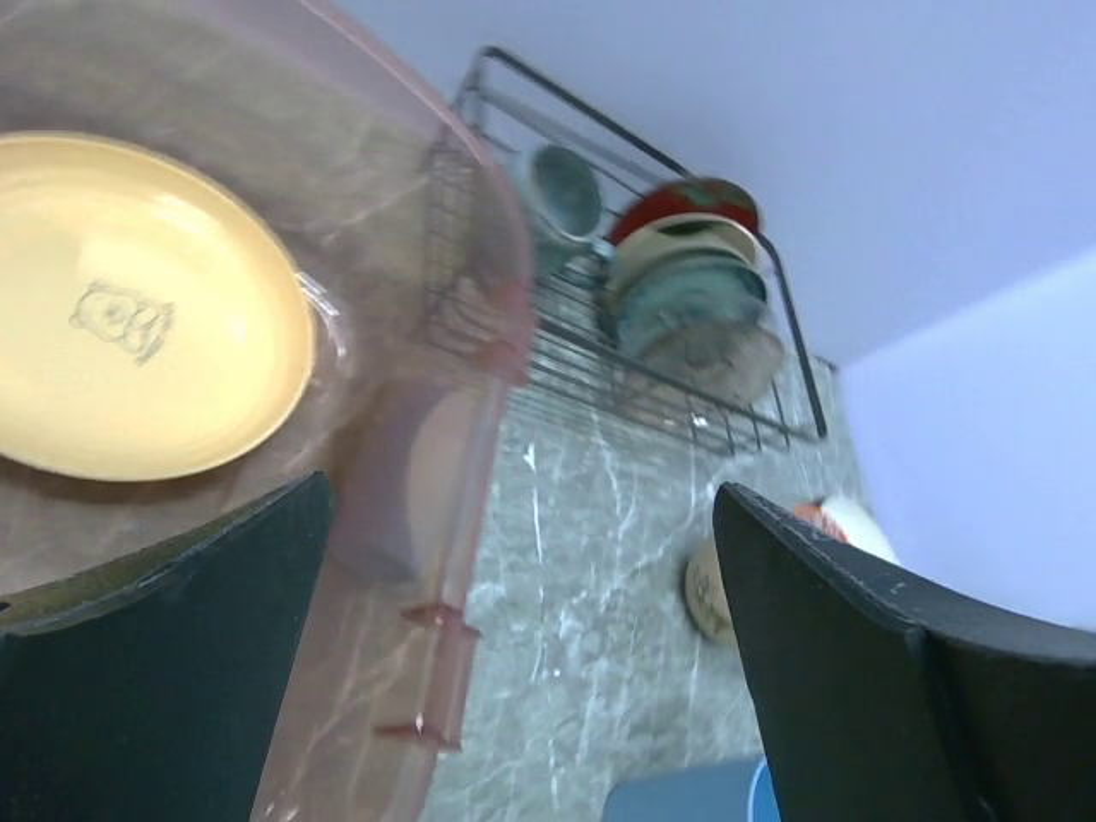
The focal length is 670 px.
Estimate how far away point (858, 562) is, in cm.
9.6
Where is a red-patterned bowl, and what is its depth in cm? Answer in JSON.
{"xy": [697, 196], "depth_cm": 60.8}
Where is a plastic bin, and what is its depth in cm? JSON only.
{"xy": [271, 95], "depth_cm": 50.6}
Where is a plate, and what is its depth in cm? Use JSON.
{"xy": [158, 343], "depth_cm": 37.0}
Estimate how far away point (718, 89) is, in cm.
58.4
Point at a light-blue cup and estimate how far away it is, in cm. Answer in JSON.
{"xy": [557, 184], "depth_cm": 52.9}
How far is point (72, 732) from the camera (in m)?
0.071
